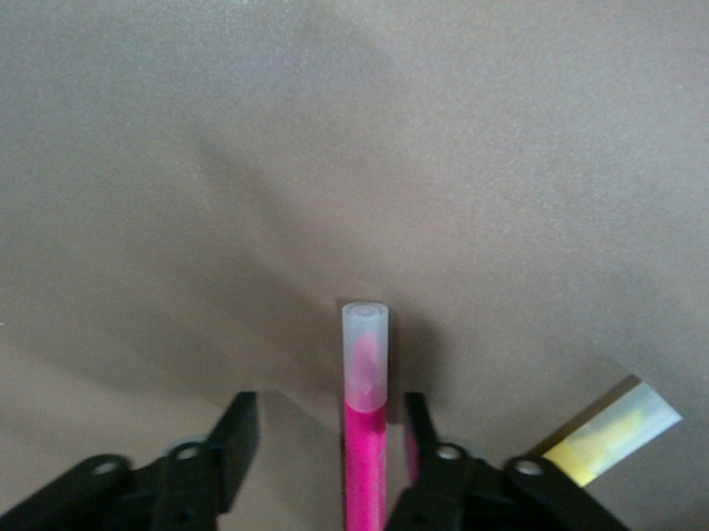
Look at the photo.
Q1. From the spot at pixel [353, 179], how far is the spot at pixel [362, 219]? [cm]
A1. 1.3 cm

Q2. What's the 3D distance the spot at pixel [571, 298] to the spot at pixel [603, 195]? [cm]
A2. 3.4 cm

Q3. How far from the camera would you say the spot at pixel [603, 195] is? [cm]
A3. 13.1 cm

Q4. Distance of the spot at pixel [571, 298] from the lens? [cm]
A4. 14.1 cm

